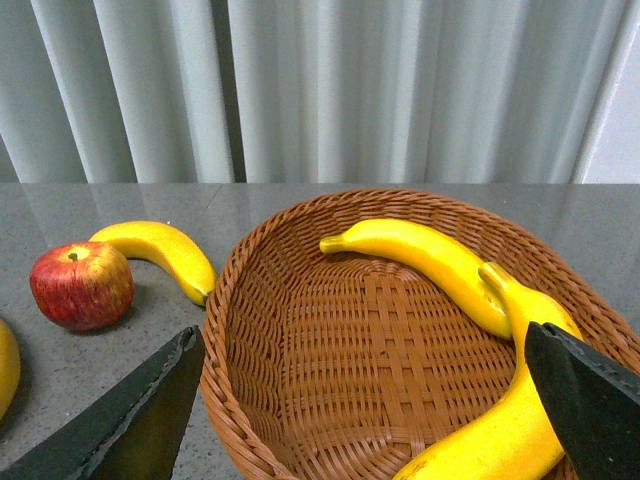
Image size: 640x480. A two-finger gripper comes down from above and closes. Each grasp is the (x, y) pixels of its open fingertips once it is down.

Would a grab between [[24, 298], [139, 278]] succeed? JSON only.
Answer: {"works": true}

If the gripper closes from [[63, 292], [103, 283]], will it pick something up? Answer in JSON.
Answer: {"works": false, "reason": "too_narrow"}

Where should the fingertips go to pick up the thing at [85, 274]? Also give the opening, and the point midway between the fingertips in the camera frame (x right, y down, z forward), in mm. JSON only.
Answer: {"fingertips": [[22, 299], [141, 275]], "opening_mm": 89, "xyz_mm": [-197, 35, 330]}

